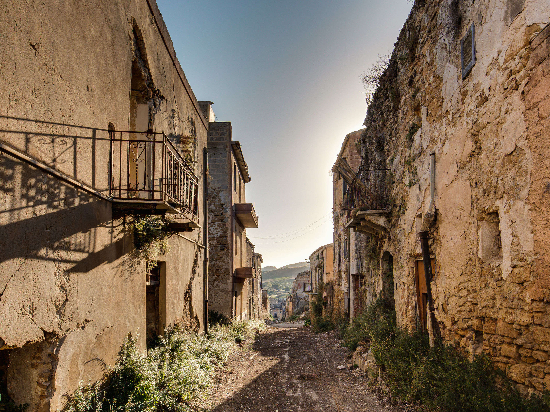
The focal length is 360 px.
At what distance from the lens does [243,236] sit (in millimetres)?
19135

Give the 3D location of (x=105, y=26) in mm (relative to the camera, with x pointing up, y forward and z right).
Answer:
(2516, 5078, -2368)

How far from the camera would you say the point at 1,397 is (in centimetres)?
348

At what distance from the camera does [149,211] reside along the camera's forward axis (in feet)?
17.6

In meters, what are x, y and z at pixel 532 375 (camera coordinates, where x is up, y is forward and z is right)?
(-1.97, 4.13, 2.98)

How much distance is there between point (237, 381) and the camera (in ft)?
25.5

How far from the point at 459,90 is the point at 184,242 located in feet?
22.7

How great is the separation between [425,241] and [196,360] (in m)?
5.36

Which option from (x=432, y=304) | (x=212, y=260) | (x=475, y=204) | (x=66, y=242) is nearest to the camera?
(x=66, y=242)

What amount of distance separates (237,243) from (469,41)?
514 inches

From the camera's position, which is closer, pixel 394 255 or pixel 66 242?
pixel 66 242

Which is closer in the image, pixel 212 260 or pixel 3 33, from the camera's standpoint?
pixel 3 33

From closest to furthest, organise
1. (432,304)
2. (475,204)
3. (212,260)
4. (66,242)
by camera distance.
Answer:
(66,242)
(475,204)
(432,304)
(212,260)

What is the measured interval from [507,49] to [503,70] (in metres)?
0.25

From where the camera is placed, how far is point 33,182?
3489 millimetres

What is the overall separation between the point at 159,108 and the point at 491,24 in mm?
6031

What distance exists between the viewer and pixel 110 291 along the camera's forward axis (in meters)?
4.99

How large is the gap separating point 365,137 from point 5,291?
38.8 ft

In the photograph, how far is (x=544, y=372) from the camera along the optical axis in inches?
155

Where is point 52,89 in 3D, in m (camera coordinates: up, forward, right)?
(1.23, 3.83, -2.35)

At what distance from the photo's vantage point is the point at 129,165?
6.18 m

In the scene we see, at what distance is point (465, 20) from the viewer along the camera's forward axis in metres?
5.85

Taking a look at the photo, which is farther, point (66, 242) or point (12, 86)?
point (66, 242)
